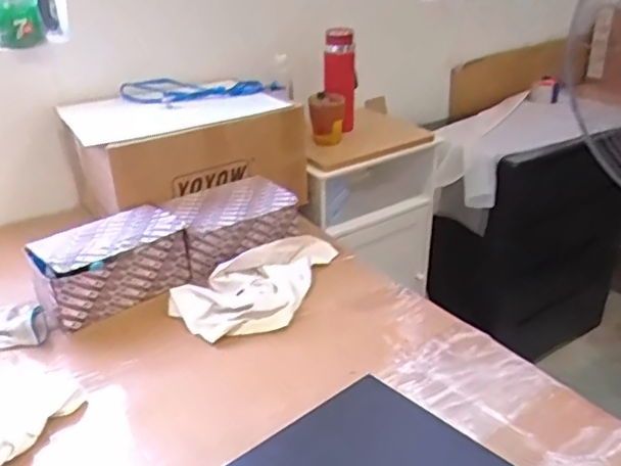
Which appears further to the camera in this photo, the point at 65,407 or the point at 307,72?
the point at 307,72

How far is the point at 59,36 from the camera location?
1.376m

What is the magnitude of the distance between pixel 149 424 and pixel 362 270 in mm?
510

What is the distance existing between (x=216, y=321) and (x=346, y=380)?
0.820 feet

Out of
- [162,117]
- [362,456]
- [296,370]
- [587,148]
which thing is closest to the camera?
[362,456]

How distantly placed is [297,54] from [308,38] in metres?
0.053

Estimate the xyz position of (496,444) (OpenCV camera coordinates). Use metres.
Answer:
(0.249, 0.281, 0.796)

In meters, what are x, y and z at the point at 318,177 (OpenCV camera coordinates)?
(0.019, -0.136, 1.457)

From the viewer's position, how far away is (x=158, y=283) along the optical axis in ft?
3.589

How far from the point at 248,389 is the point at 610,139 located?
4.027 ft

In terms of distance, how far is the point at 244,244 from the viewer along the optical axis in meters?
1.170

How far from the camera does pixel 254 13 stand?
1573 mm

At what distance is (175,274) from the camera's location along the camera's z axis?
43.75 inches

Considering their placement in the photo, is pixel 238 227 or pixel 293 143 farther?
pixel 293 143

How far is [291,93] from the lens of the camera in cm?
167.7

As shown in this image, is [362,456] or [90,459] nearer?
[362,456]

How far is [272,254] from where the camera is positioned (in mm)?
1116

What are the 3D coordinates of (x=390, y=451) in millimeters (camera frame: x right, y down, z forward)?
(92, 250, 684)

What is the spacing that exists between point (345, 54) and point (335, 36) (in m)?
0.057

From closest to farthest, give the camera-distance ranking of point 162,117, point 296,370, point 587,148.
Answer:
point 296,370
point 162,117
point 587,148

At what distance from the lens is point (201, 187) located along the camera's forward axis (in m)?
1.254

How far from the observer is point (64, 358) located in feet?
3.224

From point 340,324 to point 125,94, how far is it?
770 mm
